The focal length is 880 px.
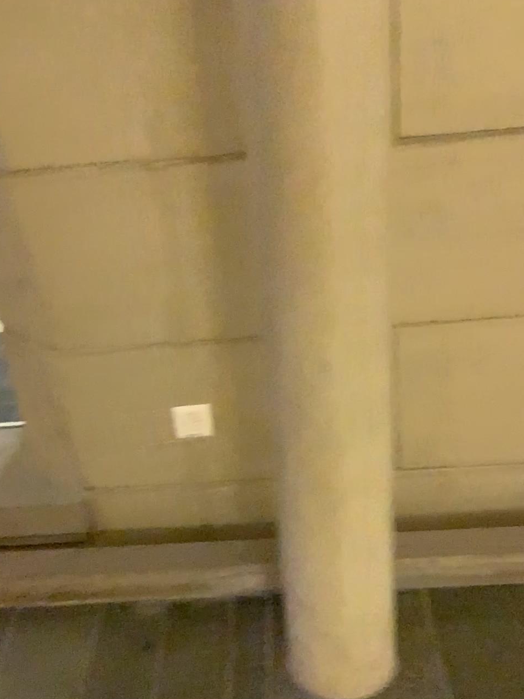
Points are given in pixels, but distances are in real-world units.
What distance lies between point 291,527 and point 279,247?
534 mm

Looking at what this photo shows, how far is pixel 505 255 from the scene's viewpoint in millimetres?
1903

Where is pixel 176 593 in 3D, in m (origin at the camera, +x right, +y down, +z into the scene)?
(-0.19, 0.56, 1.96)

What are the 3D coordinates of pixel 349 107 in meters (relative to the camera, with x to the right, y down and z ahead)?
(0.12, -0.33, 1.21)

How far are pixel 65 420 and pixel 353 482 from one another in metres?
0.90

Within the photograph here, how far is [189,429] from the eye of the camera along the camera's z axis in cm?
212

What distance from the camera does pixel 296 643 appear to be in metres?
1.73

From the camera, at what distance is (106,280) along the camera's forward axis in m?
1.95

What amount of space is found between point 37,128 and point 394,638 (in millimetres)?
1284

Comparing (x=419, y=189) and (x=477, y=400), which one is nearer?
(x=419, y=189)

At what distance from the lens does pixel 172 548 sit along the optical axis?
2.15 m

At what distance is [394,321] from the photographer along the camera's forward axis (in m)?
1.84

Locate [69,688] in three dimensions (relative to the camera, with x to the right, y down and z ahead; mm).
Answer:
(-398, 701, 1765)

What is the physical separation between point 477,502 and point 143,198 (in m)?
1.10

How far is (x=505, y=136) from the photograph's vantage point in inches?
70.8

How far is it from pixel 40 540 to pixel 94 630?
39 centimetres

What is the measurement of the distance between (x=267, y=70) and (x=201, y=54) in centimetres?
57

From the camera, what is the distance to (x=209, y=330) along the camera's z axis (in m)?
2.00

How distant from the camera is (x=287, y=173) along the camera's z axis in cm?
128
